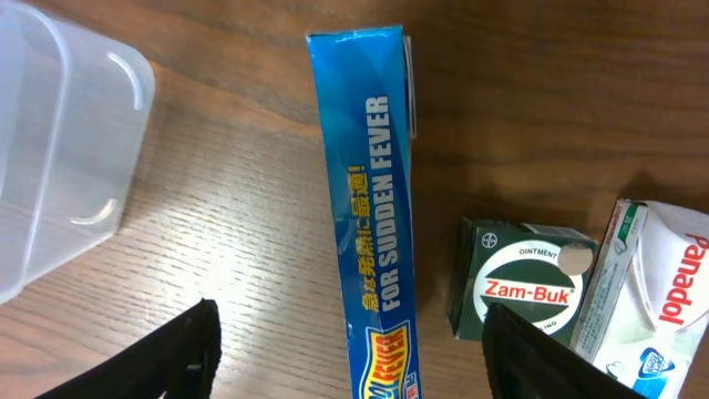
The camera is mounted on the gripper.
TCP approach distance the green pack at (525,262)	8.0 centimeters
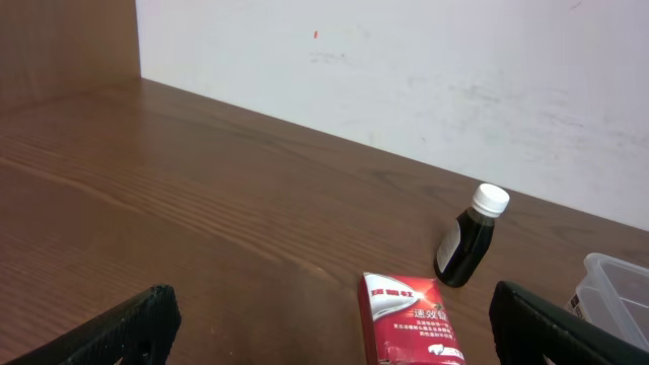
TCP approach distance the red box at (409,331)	10.4 centimeters
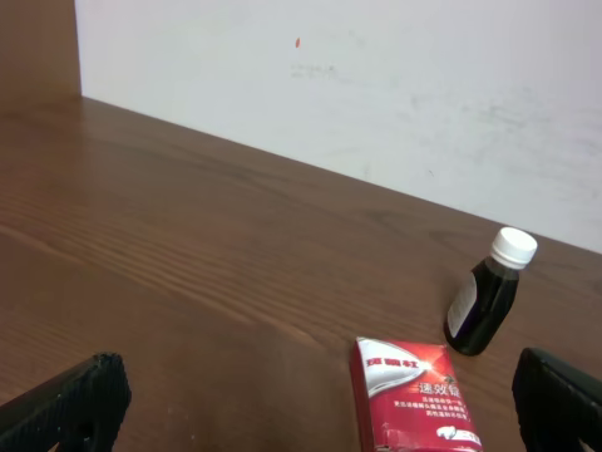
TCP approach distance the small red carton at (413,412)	10.2 centimeters
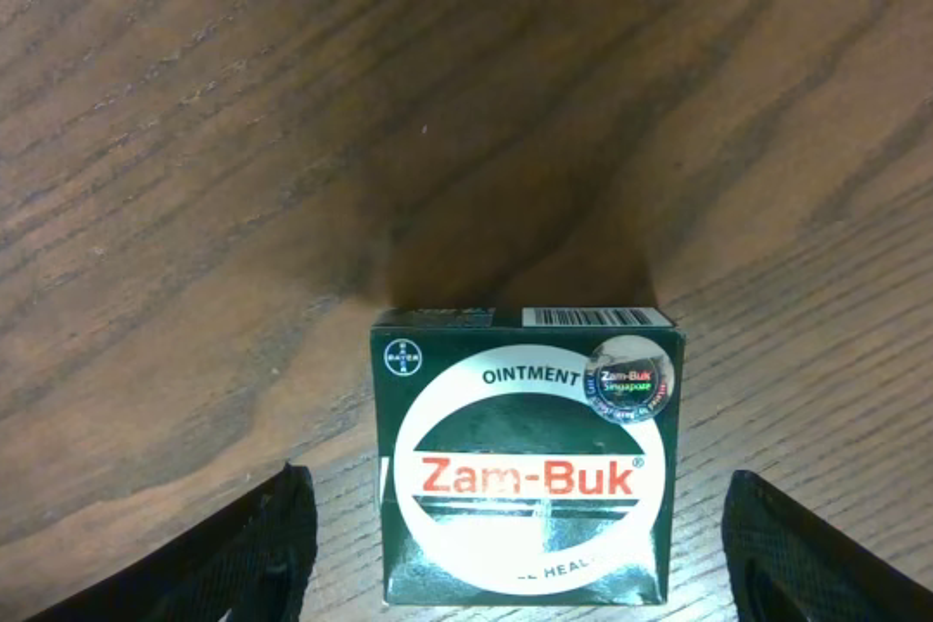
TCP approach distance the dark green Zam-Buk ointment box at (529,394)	2.2 centimeters
